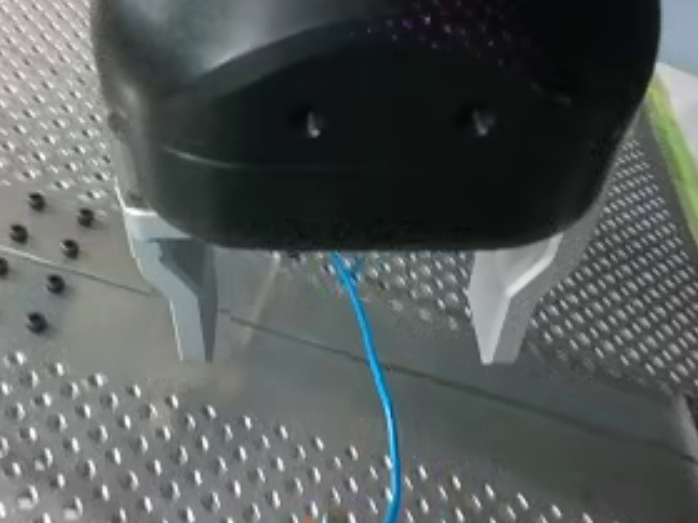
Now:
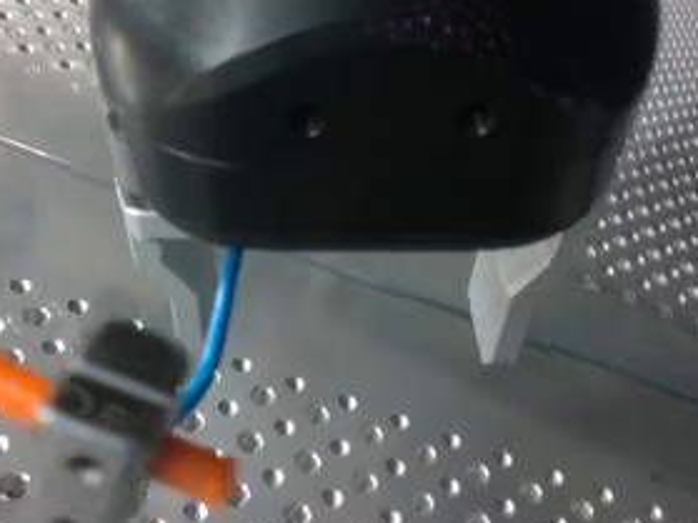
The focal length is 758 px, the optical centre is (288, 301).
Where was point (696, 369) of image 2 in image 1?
[611, 408]
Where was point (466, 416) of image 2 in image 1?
[459, 463]
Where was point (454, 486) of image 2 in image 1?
[456, 514]
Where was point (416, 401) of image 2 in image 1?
[426, 456]
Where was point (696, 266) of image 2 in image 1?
[609, 324]
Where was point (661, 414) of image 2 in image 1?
[587, 446]
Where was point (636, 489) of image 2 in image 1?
[573, 502]
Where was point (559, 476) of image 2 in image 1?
[522, 500]
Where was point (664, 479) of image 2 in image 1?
[591, 497]
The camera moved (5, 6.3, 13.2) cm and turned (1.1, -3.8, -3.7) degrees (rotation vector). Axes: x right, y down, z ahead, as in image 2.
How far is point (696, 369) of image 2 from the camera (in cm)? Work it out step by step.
Match in image 1: (611, 408)
Lens distortion: small
With the camera's turn undone = (611, 408) rotated by (-1.1, 3.8, 3.7) degrees = (665, 449)
Parallax in y = 449 - 369 = 80 px
Pixels from centre = 449 - 301 = 148 px
Depth = (focal length * move down - pixels from centre * move ahead) / parallax = (758 * 6.3 - 148 * 13.2) / 80 = (4775.4 - 1953.6) / 80 = 2821.8 / 80 = 35.3 cm
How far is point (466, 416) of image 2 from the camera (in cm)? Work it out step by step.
Match in image 1: (459, 463)
Lens distortion: small
With the camera's turn undone = (459, 463) rotated by (-1.1, 3.8, 3.7) degrees = (502, 494)
Parallax in y = 494 - 416 = 78 px
Pixels from centre = 494 - 301 = 193 px
Depth = (focal length * move down - pixels from centre * move ahead) / parallax = (758 * 6.3 - 193 * 13.2) / 78 = (4775.4 - 2547.6) / 78 = 2227.8 / 78 = 28.6 cm
